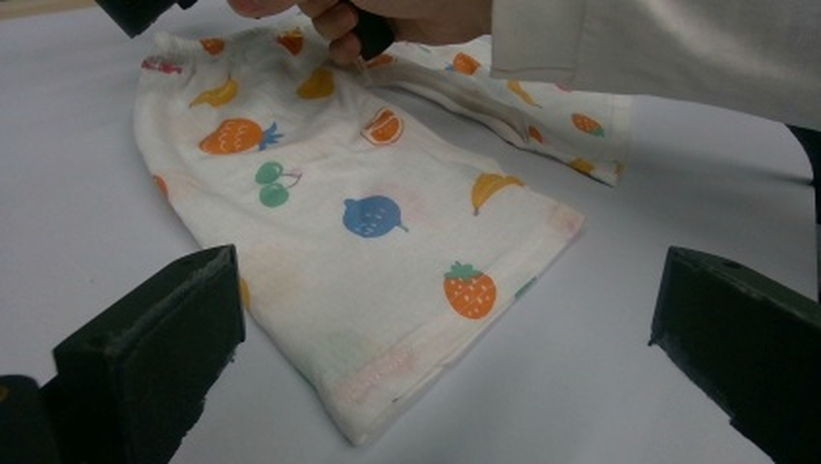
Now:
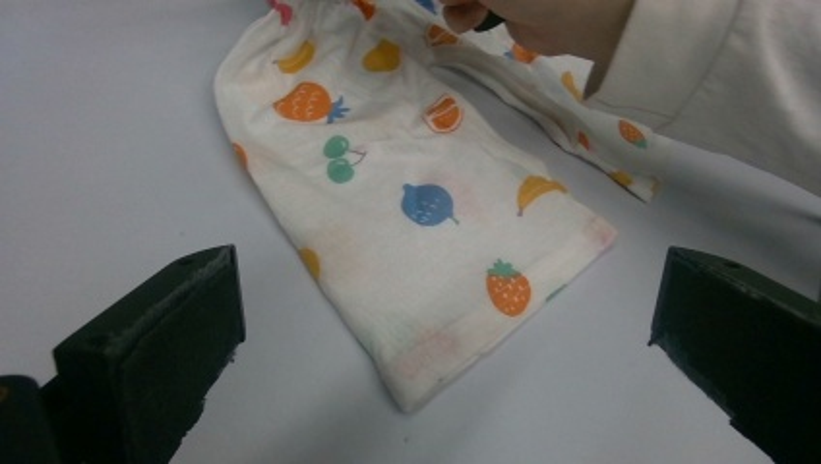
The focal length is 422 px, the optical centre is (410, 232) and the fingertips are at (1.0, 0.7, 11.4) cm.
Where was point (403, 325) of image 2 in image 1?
[348, 345]
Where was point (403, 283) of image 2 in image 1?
[348, 299]
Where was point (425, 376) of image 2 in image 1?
[376, 398]
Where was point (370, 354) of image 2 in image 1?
[310, 382]
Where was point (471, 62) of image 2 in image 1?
[410, 78]
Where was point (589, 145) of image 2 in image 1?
[542, 139]
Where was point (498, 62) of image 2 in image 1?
[438, 75]
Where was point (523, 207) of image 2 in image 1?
[479, 206]
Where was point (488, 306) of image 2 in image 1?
[449, 312]
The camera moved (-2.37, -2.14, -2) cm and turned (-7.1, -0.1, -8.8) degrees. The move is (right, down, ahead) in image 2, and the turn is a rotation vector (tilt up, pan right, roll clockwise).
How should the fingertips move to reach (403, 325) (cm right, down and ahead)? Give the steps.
Same point in image 1: (348, 345)
Lens distortion: small
Without the rotation = (348, 345) rotated by (7.1, 0.1, 8.8) degrees = (338, 280)
Shift in x = 338 - 403 = -65 px
Pixels from centre = 338 - 410 = -72 px
Depth = (focal length × move right - pixels from centre × move ahead) / shift = (422 × (-2.37) - (-72) × (-2)) / (-65) = (-1000.14 - 144) / (-65) = -1144.14 / (-65) = 17.6 cm
Right of the camera = (x - centre x) × depth / focal length = (403 - 410) × 17.6 / 422 = -0.3 cm
Down from the camera = (y - centre y) × depth / focal length = (325 - 232) × 17.6 / 422 = 3.9 cm
From the fingertips = (right, down, depth) - fingertips = (-0.3, 3.9, 17.6) - (1.0, 0.7, 11.4) = (-1.3, 3.2, 6.2) cm
If I closed now, would that point be between the fingertips? no
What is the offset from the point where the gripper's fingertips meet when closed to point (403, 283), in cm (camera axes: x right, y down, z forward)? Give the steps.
Same point in image 1: (348, 299)
Lens distortion: small
Without the rotation = (348, 299) rotated by (7.1, 0.1, 8.8) degrees = (344, 236)
Shift in x = 344 - 403 = -59 px
Pixels from centre = 344 - 410 = -66 px
Depth = (focal length × move right - pixels from centre × move ahead) / shift = (422 × (-2.37) - (-66) × (-2)) / (-59) = (-1000.14 - 132) / (-59) = -1132.14 / (-59) = 19.2 cm
Right of the camera = (x - centre x) × depth / focal length = (403 - 410) × 19.2 / 422 = -0.3 cm
Down from the camera = (y - centre y) × depth / focal length = (283 - 232) × 19.2 / 422 = 2.3 cm
From the fingertips = (right, down, depth) - fingertips = (-0.3, 2.3, 19.2) - (1.0, 0.7, 11.4) = (-1.3, 1.6, 7.8) cm
If I closed now, would that point be between the fingertips? no
